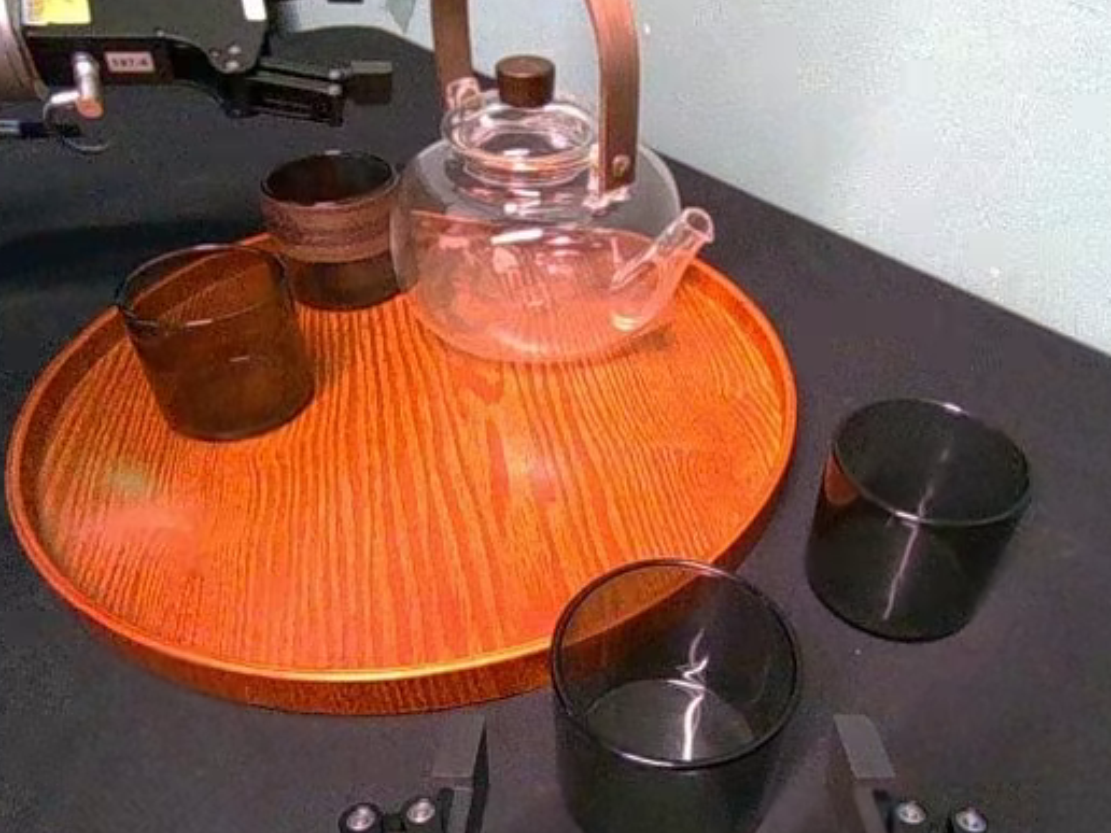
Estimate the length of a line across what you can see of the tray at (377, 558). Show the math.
True size ~ 28.8 cm
Edges: (17, 530), (785, 468)
Size in pixels = sqrt((785 - 17)**2 + (530 - 468)**2) = 770 px
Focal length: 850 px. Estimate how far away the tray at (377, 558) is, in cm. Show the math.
Depth = focal length * true size / size in pixels = 850 * 28.8 / 770 = 31.8 cm
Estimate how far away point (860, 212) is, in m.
0.525
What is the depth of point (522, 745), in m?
0.264
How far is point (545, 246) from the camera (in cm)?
37.0
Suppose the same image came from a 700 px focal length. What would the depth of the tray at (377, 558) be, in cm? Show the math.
Depth = focal length * true size / size in pixels = 700 * 28.8 / 770 = 26.2 cm
